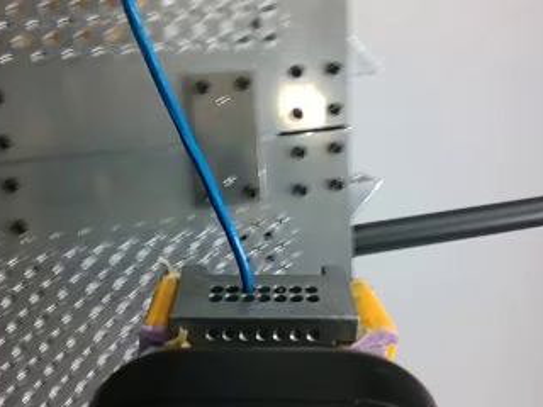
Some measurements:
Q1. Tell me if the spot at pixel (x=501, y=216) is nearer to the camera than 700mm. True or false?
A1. true

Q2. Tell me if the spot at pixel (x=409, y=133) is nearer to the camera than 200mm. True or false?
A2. false

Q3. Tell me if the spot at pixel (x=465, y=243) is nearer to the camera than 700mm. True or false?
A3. true

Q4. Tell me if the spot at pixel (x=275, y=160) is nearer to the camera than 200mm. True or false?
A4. false

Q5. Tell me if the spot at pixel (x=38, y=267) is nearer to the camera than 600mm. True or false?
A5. true

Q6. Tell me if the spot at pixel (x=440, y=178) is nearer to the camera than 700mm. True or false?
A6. true

